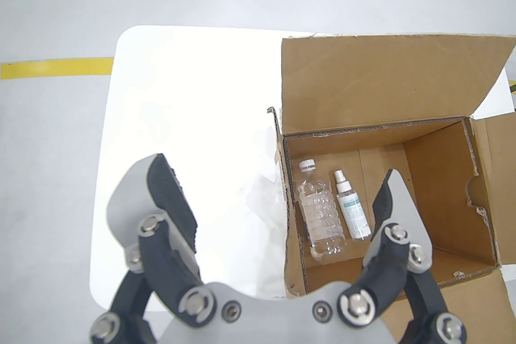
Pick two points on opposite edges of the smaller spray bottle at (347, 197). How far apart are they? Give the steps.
Physical size ≈ 14.0 cm
Edges: (337, 170), (363, 239)
Size in the image = sqrt((363 - 337)^2 + (239 - 170)^2) = 74 px
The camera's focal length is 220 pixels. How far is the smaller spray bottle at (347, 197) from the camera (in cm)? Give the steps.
Distance from the camera = focal length * physical size / size in the image = 220 * 14.0 / 74 = 41.6 cm
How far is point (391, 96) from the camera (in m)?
0.277
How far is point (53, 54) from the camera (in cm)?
104.6
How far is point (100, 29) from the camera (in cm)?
109.6
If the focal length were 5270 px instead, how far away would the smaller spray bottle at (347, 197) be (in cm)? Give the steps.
Distance from the camera = focal length * physical size / size in the image = 5270 * 14.0 / 74 = 997.0 cm
